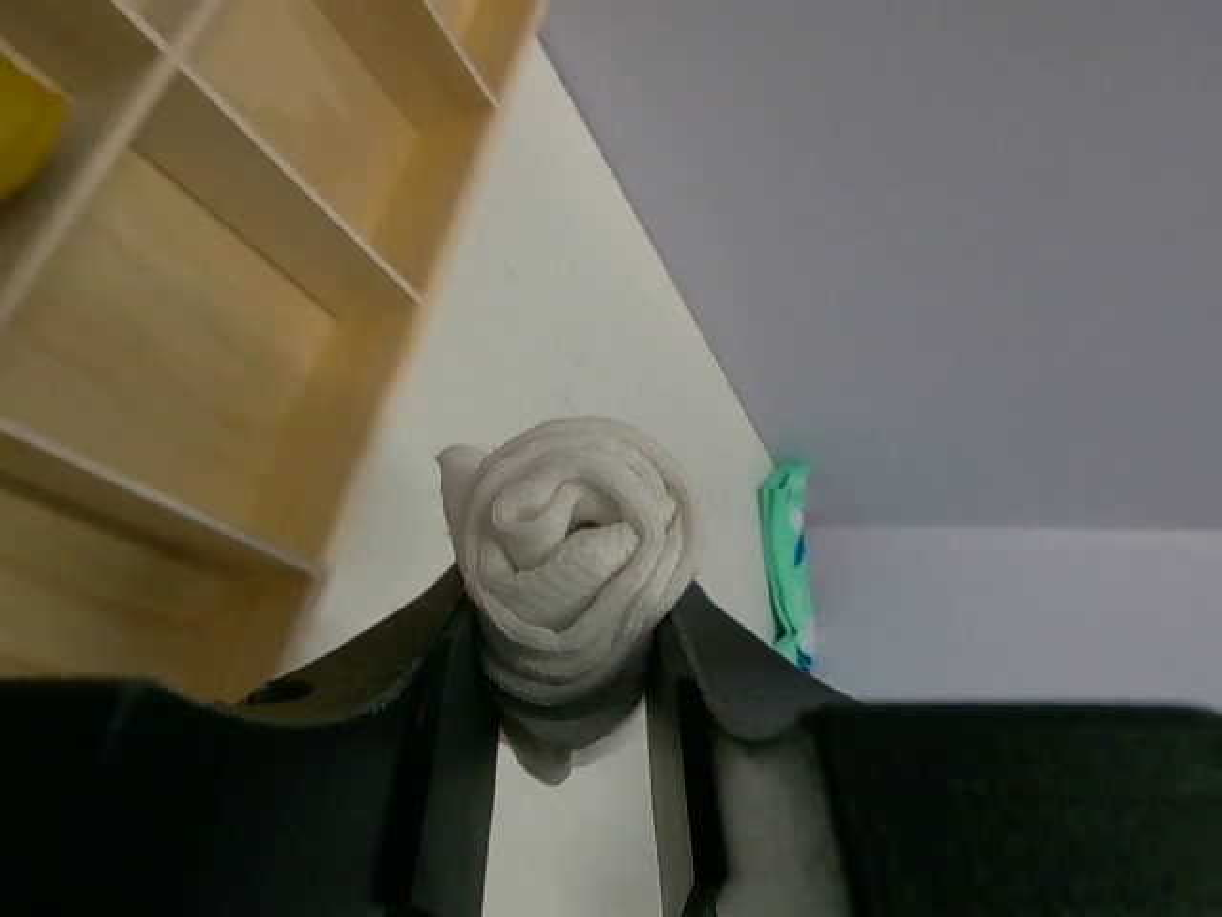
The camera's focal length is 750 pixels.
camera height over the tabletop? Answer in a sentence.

The camera is at 9.7 inches.

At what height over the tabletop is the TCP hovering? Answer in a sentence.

The tips are 6.6 inches up.

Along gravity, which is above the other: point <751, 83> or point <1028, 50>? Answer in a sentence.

It's point <1028, 50>.

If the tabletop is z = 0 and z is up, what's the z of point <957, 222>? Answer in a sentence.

It's 8.4 inches up.

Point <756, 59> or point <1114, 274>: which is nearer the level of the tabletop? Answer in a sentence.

Point <756, 59> is lower.

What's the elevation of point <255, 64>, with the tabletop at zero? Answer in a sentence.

It's 0.0 inches up.

